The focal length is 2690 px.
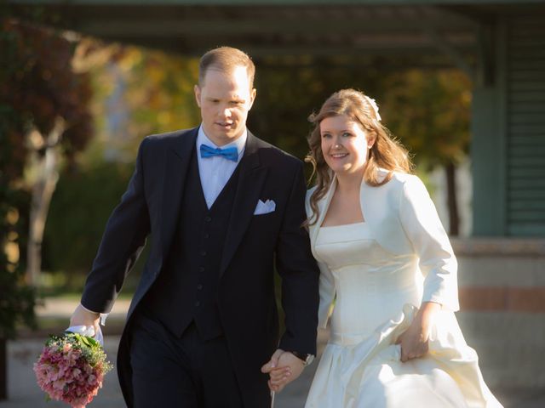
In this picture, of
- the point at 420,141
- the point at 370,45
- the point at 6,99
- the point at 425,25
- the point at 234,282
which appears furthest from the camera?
the point at 420,141

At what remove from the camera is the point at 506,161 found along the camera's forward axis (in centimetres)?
2491

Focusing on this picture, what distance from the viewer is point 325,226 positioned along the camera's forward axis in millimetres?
11008

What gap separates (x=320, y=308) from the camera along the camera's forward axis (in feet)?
36.6

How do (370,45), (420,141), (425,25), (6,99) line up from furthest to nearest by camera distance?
(420,141) > (370,45) > (425,25) > (6,99)

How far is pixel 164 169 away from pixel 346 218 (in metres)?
0.77

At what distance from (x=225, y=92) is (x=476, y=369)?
1486 millimetres

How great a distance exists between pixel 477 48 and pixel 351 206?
47.2 feet

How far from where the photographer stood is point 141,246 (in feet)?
37.2

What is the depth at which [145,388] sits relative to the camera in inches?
416

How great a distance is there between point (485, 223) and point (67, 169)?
4.06 meters

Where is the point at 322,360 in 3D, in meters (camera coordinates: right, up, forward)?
(0.21, -0.65, 11.13)

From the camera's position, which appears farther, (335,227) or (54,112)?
(54,112)

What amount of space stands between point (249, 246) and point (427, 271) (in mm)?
744

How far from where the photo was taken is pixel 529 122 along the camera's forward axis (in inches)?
976

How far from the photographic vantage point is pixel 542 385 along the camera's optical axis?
2280cm

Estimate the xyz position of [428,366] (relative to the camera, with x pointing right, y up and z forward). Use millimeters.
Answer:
(614, -640, 10562)

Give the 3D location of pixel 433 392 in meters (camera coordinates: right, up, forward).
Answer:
(0.62, -0.73, 10.41)

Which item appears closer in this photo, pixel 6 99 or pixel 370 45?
pixel 6 99

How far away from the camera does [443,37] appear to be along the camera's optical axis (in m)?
26.0

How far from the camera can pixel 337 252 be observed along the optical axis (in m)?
10.8

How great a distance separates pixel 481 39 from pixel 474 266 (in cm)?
276

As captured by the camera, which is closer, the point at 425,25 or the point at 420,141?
the point at 425,25
